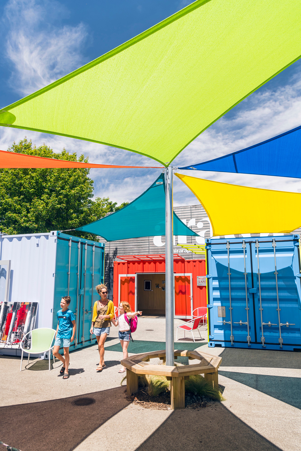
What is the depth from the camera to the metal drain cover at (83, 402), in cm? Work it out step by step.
Edge pixels: (71, 402), (95, 400)
Actual size parallel to the image plane: about 34.4 cm
Size in the image = sqrt((95 - 71)^2 + (402 - 400)^2) = 24 px
Focal length: about 280 px
Distance = focal length * actual size / size in the image = 280 * 34.4 / 24 = 401.3 cm
